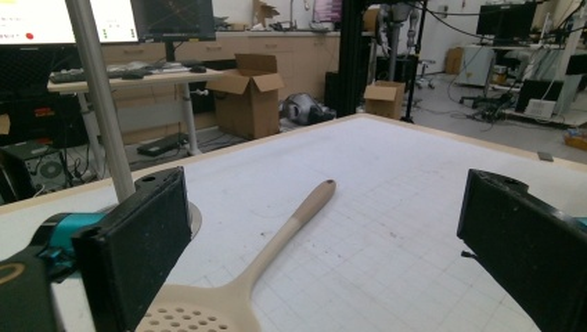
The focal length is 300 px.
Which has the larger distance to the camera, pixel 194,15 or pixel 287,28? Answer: pixel 287,28
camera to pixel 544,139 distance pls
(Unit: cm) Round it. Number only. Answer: 260
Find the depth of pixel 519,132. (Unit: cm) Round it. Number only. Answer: 280
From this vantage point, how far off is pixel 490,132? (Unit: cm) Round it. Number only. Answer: 280
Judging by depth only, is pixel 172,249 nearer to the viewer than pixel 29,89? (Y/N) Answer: Y.
